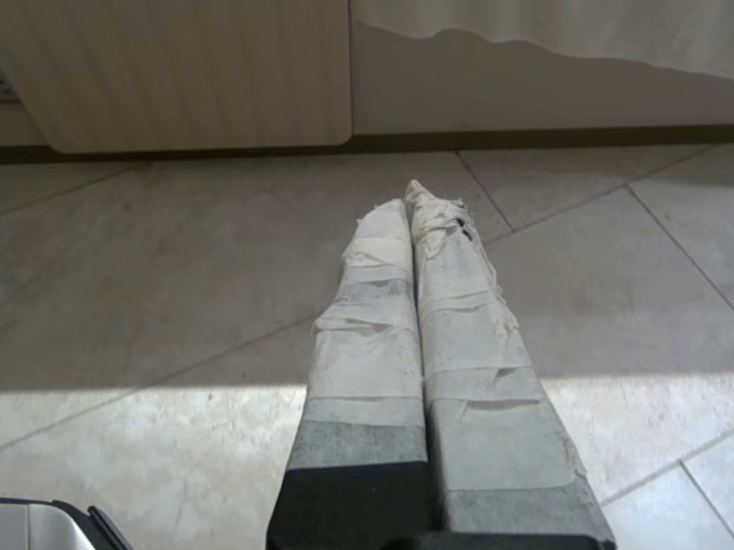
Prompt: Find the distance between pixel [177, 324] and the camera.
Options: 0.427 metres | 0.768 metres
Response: 0.768 metres

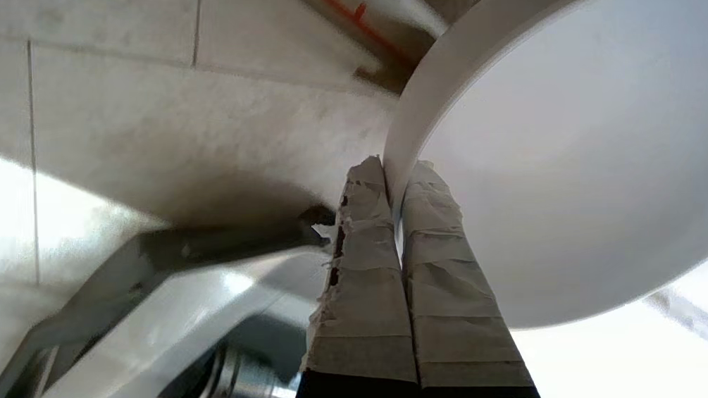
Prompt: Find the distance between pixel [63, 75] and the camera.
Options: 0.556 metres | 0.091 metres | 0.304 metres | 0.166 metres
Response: 0.556 metres

